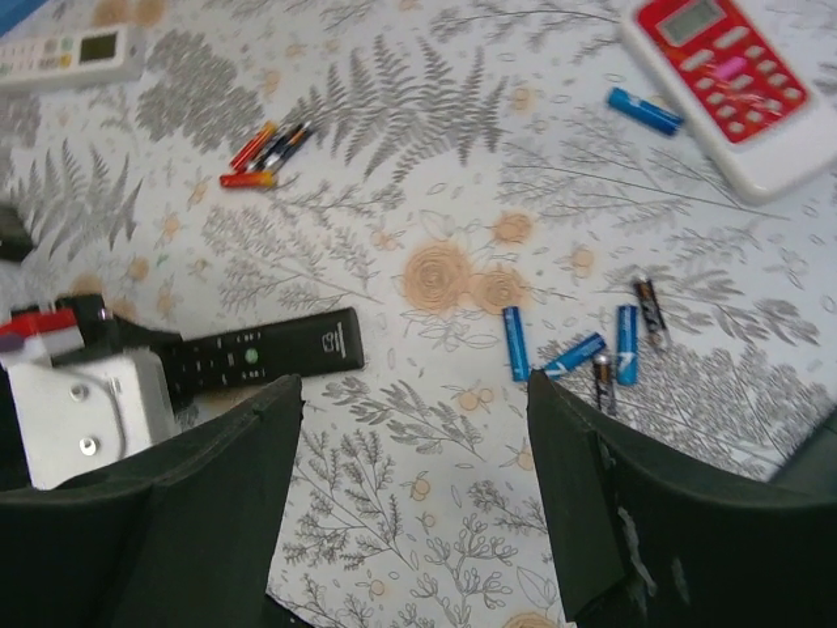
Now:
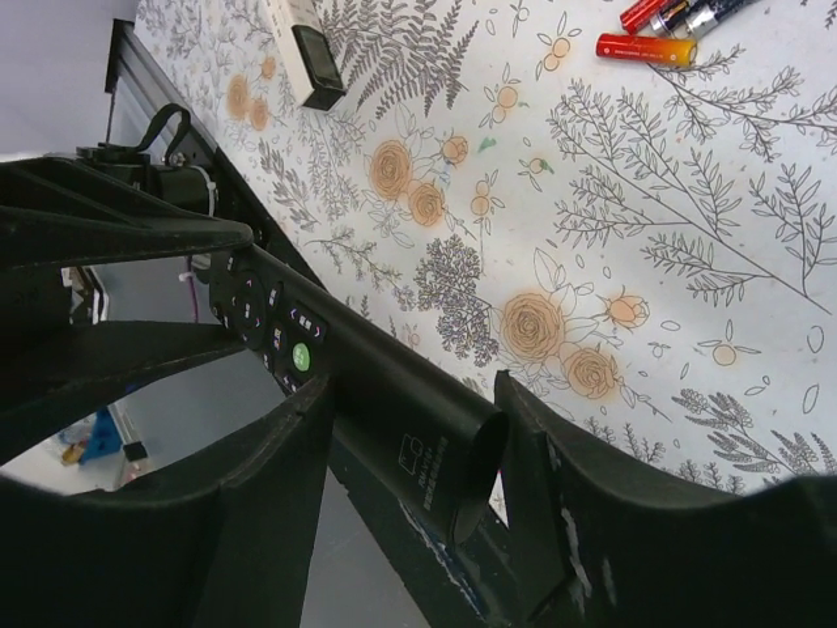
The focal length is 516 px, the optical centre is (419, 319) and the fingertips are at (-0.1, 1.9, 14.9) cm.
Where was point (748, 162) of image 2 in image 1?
[320, 232]
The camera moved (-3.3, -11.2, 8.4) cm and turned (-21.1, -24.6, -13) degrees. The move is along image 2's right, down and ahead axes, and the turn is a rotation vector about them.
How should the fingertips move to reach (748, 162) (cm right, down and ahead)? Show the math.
Same point in image 1: (320, 232)
Lens distortion: small
Corrected for the turn = (320, 232) rotated by (21.1, 24.6, 13) degrees = (600, 10)
Parallax in y = 10 − 162 = -152 px
Pixels from centre = 10 − 319 = -309 px
Depth = (focal length × move down − pixels from centre × move ahead) ÷ parallax = (516 × (-11.2) − (-309) × 8.4) ÷ (-152) = (-5779.2 − (-2595.6)) ÷ (-152) = -3183.6 ÷ (-152) = 20.9 cm
Right of the camera ≈ 13.6 cm
Down from the camera ≈ -6.4 cm
From the fingertips = (right, down, depth) − fingertips = (13.6, -6.4, 20.9) − (-0.1, 1.9, 14.9) = (13.7, -8.3, 6.0) cm
Between the fingers? no
